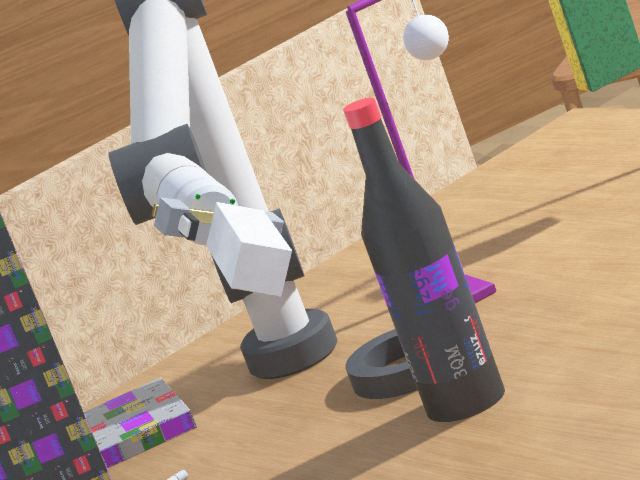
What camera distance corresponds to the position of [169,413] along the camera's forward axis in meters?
2.278

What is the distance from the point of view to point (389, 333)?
226.3 centimetres

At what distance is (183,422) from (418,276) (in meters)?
0.364

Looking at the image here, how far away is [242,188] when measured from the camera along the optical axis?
228.9 cm

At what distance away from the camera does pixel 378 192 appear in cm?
201.7

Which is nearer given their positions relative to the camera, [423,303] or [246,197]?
[423,303]

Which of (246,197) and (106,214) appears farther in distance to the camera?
(106,214)

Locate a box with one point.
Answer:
[138,421]

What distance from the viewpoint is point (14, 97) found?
481.6 cm

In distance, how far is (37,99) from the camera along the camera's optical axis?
15.861 ft

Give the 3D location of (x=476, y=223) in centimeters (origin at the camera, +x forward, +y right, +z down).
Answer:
(255.8, 17.6, -1.9)

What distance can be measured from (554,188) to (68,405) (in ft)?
2.253

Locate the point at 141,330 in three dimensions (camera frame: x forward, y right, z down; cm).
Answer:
(276.4, -21.7, 11.0)

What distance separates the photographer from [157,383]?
2.371 metres

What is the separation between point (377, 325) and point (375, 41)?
683 mm

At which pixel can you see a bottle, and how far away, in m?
[422, 280], 2.024 m

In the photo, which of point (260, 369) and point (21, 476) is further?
point (260, 369)

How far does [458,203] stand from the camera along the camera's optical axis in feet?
8.681

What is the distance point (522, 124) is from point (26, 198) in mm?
2711
